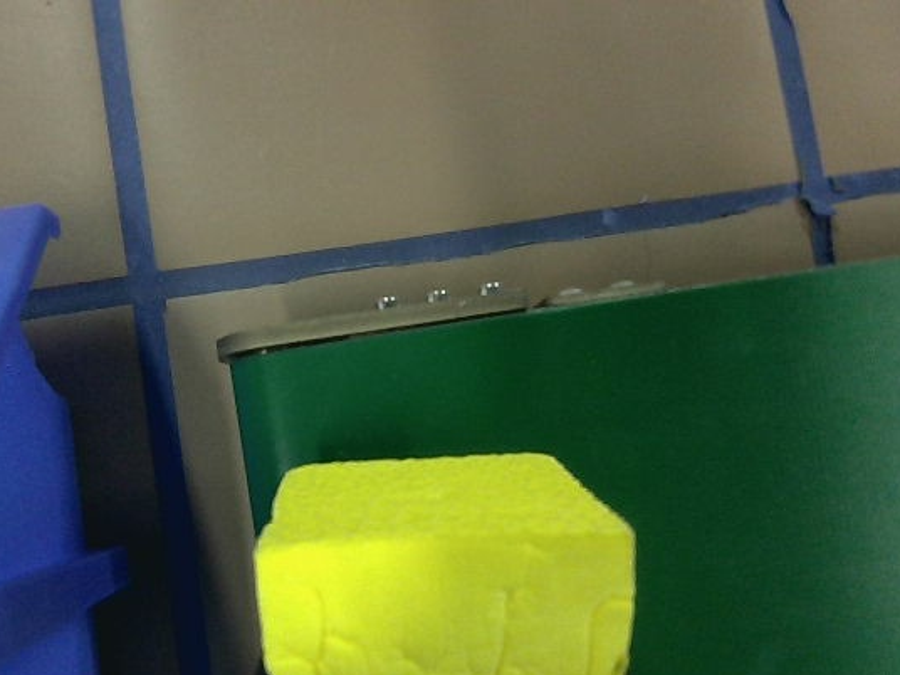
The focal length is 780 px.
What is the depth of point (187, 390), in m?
0.269
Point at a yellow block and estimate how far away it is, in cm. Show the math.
Location: (445, 600)
Edge pixels: (262, 629), (630, 629)
Size in the image = 630 − 262 = 368 px
True size ≈ 6.0 cm
Depth = focal length × true size / size in the image = 780 × 6.0 / 368 = 12.7 cm
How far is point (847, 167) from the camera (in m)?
0.285
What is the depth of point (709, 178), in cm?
28.3
